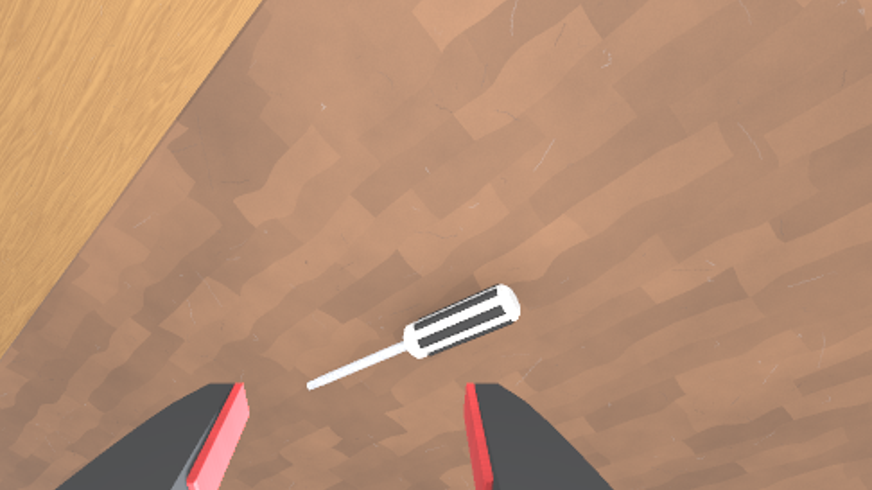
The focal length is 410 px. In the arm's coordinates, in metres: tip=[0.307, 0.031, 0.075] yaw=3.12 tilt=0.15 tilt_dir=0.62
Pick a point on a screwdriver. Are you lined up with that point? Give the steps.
Screwdriver: at (444, 329)
Going straight down, the gripper lands at: (404, 220)
Gap right in the image: about 0.024 m
Gap up in the image: about -0.054 m
Image right, in the arm's axes = (cos(yaw), sin(yaw)) = (cos(3.12), sin(3.12)) = (-1.000, 0.022)
Image up, in the arm's axes = (-sin(yaw), cos(yaw)) = (-0.022, -1.000)
Move = gap right * image right + gap up * image up = 0.024 * (-1.000, 0.022) + (-0.054) * (-0.022, -1.000) = (-0.023, 0.055) m
Target = tip + move = (0.307, 0.031) + (-0.023, 0.055) = (0.284, 0.086) m
Distance to move = sqrt((-0.023)^2 + 0.055^2) = 0.060 m
Lined up (within 0.02 m)? 0.060 >= 0.02, so no
